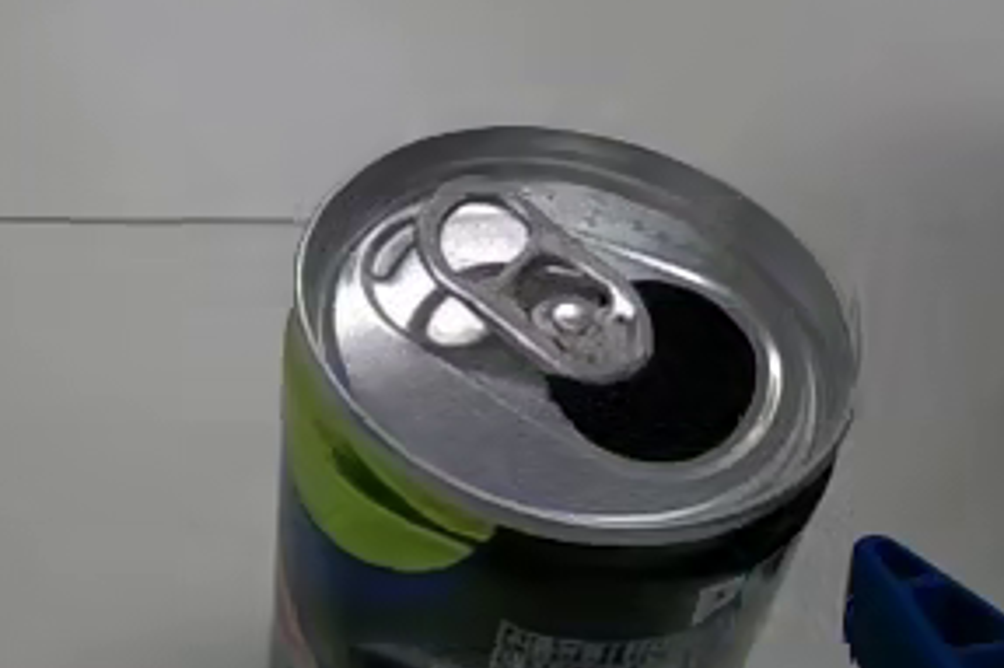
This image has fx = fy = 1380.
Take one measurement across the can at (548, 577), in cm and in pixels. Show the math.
Actual size ≈ 4.8 cm
Edges: (277, 558), (776, 594)
Size in the image = √((776 - 277)² + (594 - 558)²) = 500 px
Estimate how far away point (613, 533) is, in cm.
11.0
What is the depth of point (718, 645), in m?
0.124
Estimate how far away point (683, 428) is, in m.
0.119
